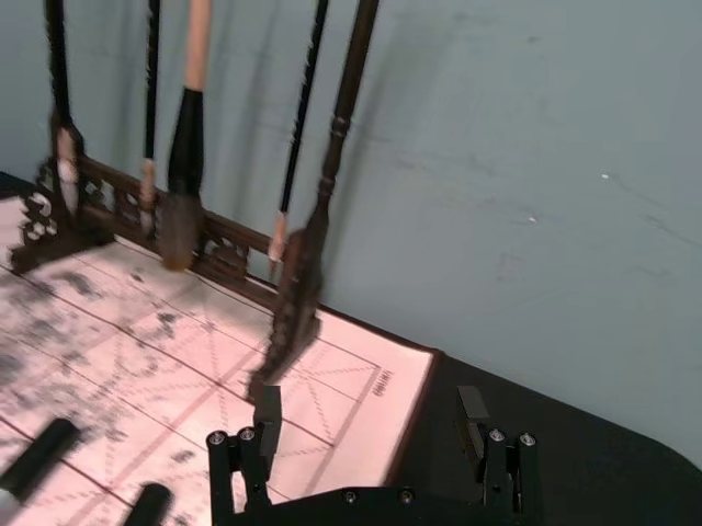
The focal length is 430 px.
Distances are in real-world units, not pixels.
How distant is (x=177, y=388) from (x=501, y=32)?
360 millimetres

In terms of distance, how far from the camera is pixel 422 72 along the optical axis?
0.352 metres

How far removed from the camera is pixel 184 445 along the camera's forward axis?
27.8 centimetres

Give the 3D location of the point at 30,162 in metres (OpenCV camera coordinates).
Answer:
(-0.394, -0.125, 0.530)

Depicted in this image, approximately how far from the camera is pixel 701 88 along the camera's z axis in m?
0.298

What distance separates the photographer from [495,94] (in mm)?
341

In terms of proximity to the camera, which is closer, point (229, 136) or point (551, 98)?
point (551, 98)

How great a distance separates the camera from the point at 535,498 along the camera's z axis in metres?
0.117

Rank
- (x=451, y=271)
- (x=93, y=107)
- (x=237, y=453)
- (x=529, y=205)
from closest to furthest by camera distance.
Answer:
(x=237, y=453)
(x=529, y=205)
(x=451, y=271)
(x=93, y=107)

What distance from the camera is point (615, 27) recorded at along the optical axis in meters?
0.301

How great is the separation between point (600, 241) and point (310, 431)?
27.7 cm

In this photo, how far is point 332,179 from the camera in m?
0.283

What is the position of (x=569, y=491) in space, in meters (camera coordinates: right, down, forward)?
(0.163, 0.169, 0.316)

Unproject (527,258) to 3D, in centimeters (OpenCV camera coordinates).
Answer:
(15.7, -0.5, 37.9)

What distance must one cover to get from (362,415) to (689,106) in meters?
0.327

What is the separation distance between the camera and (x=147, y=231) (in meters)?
0.360

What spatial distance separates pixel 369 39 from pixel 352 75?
2.1 centimetres

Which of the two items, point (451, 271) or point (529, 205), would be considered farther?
point (451, 271)

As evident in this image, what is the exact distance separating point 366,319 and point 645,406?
0.883 feet

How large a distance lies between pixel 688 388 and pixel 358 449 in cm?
29.9

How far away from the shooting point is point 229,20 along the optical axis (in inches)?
15.23

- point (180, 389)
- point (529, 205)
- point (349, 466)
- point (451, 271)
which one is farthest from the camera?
point (451, 271)
